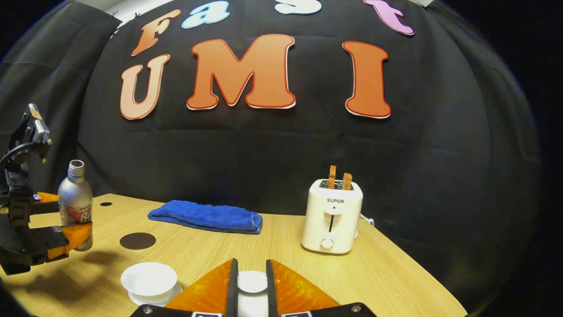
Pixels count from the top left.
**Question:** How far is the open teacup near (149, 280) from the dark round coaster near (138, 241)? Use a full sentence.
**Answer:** A string stretched from the open teacup near (149, 280) to the dark round coaster near (138, 241) would measure 24.2cm.

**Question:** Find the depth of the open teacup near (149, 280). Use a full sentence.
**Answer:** Judging by eye, the open teacup near (149, 280) is 16.0cm from the camera.

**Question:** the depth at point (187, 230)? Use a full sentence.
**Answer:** The photo places point (187, 230) at a depth of 45.1cm.

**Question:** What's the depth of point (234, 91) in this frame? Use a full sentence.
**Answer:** Judging by eye, point (234, 91) is 57.1cm from the camera.

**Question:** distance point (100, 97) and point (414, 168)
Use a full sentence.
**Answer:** The distance from point (100, 97) to point (414, 168) is 138.1cm.

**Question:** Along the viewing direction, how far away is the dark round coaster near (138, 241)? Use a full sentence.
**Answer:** The camera's distance to the dark round coaster near (138, 241) comes out to 32.9cm.

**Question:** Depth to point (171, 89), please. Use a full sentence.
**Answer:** Relative to the camera, point (171, 89) sits at a depth of 59.5cm.

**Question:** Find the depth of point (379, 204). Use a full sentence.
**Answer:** Seen from the camera, point (379, 204) lies at a depth of 56.4cm.

